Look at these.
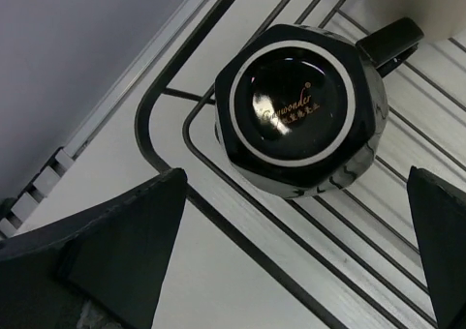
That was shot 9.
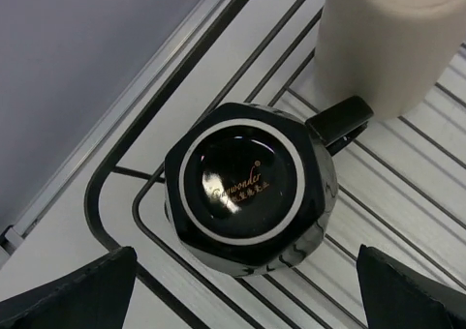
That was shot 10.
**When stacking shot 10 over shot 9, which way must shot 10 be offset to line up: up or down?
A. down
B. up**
B

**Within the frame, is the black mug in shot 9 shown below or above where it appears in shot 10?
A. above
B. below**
A

